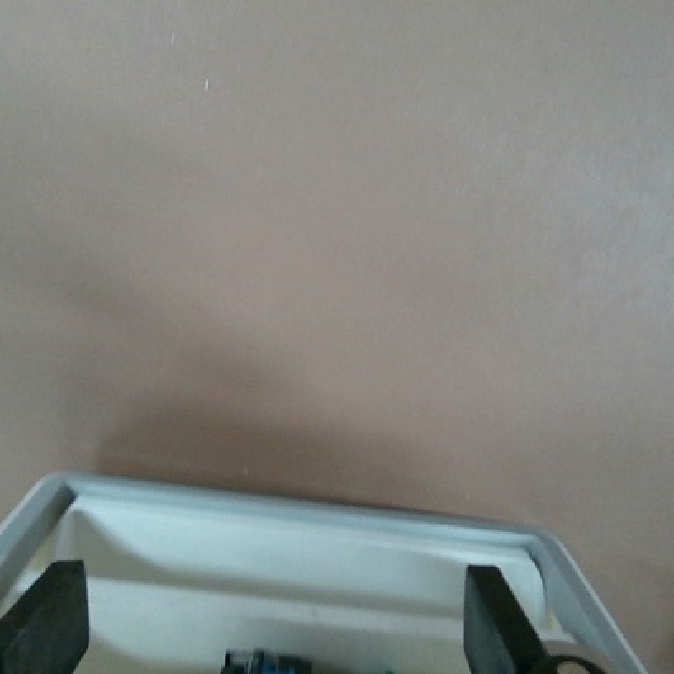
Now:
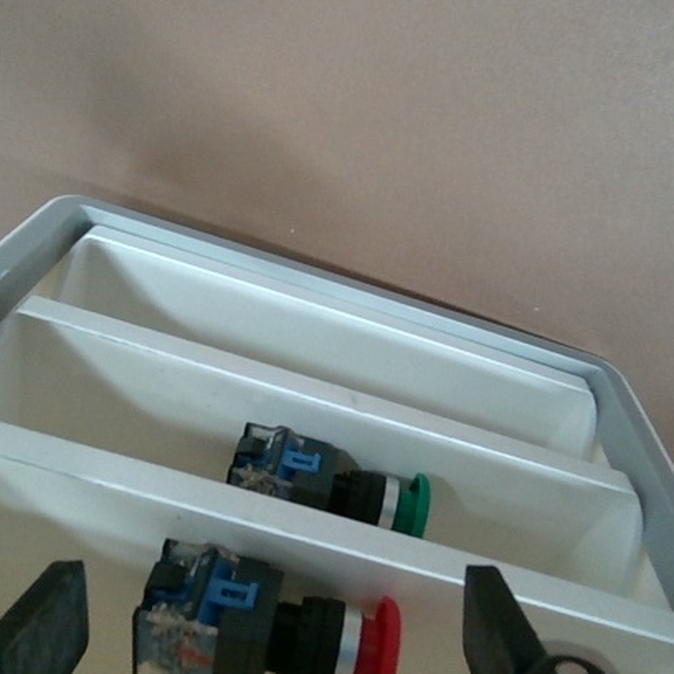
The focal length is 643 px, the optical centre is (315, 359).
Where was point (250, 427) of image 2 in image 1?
[229, 655]
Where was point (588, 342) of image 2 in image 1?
[521, 515]
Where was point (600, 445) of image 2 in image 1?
[551, 610]
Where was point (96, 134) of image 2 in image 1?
[72, 420]
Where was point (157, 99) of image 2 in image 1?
[119, 385]
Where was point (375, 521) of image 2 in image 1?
out of view
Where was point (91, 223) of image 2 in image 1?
[74, 494]
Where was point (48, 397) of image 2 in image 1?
hidden
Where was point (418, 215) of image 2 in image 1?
[347, 437]
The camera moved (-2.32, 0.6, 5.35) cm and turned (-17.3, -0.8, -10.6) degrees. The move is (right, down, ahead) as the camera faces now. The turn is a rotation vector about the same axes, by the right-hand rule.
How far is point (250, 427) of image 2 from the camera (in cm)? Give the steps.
Same point in image 1: (229, 655)
Lens distortion: small
Corrected for the turn = (229, 655) rotated by (17.3, 0.8, 10.6) degrees = (213, 426)
Shift in x = 213 - 250 = -37 px
Pixels from centre = 213 - 315 = -102 px
Depth = (focal length * move right - pixels from centre * move ahead) / shift = (643 * (-2.32) - (-102) * 5.35) / (-37) = (-1491.76 - (-545.7)) / (-37) = -946.06 / (-37) = 25.6 cm
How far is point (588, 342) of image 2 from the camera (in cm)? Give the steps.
Same point in image 1: (521, 515)
Lens distortion: small
Corrected for the turn = (521, 515) rotated by (17.3, 0.8, 10.6) degrees = (510, 354)
Shift in x = 510 - 588 = -78 px
Pixels from centre = 510 - 315 = 195 px
Depth = (focal length * move right - pixels from centre * move ahead) / shift = (643 * (-2.32) - 195 * 5.35) / (-78) = (-1491.76 - 1043.25) / (-78) = -2535.01 / (-78) = 32.5 cm
